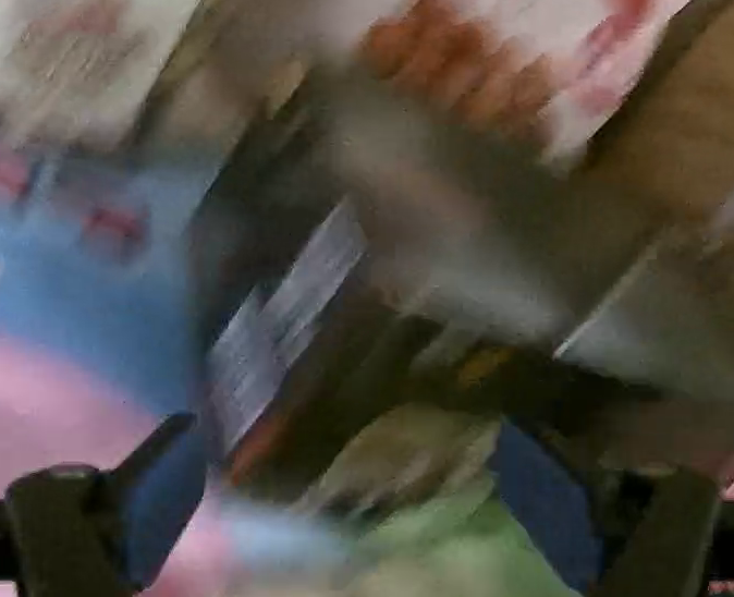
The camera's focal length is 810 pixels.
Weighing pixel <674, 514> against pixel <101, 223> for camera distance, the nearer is pixel <674, 514>.
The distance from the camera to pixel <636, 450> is 237 millimetres.
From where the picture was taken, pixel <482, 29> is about 311 millimetres away.
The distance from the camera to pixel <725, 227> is 420 millimetres.
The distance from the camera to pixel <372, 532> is 223 millimetres.
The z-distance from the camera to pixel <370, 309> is 173 millimetres.
